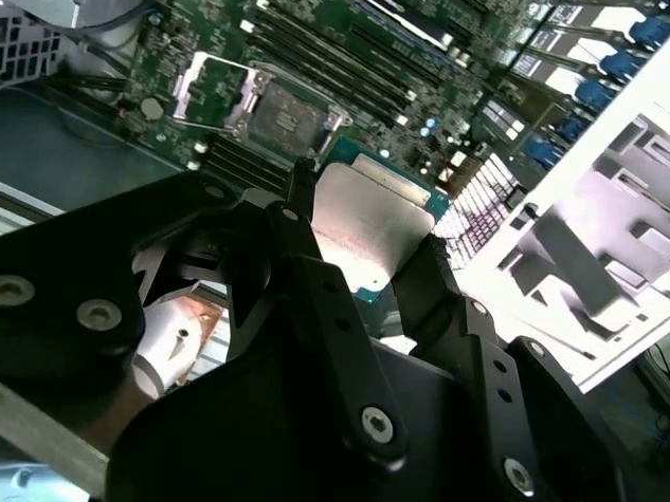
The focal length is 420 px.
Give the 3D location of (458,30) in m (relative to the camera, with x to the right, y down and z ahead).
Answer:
(0.100, -0.179, 0.336)

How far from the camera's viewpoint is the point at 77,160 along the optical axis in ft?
1.114

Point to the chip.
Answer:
(365, 219)

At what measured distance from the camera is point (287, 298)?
8.5cm

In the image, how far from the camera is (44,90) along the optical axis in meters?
0.372

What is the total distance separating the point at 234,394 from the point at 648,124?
45.5 centimetres

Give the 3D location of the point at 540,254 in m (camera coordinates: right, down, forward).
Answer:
(0.226, 0.003, 0.461)

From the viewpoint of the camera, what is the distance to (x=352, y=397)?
0.063m

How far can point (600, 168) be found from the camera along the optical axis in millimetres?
405

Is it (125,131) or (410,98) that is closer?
(410,98)

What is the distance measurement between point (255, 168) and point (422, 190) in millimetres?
295

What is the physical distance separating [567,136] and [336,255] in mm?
197

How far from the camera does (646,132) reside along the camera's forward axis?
374 mm

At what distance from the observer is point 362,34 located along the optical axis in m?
0.343

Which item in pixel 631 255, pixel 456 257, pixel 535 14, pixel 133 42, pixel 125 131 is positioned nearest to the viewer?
pixel 456 257

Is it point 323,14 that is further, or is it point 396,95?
point 396,95

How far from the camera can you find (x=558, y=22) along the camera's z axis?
1.088 ft

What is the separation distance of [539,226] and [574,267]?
7.6 cm
